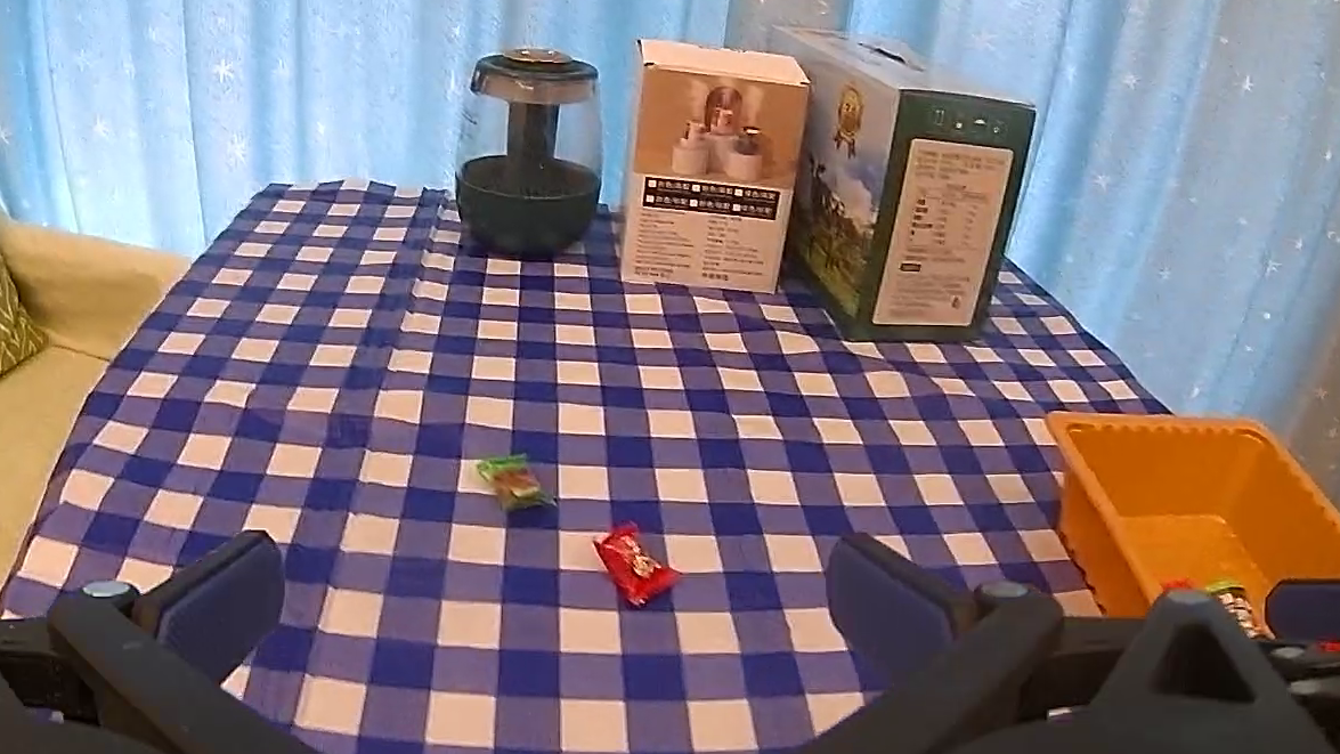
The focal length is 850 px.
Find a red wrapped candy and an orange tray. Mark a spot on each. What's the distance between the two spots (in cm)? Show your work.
Red wrapped candy: pixel (634, 567), depth ~ 40.7 cm
Orange tray: pixel (1265, 479), depth ~ 43.1 cm
Difference across the image ~ 45.3 cm
Depth difference = 43.1 - 40.7 = 2.4 cm
Straight-line distance = sqrt(difference across the image**2 + depth difference**2) = sqrt(45.3**2 + 2.4**2) = 45.4 cm
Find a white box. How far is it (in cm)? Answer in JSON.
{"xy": [712, 165], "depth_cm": 66.6}
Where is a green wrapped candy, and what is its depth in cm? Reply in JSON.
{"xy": [514, 481], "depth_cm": 46.3}
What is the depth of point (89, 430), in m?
0.468
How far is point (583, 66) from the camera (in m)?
0.706
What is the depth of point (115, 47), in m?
1.103
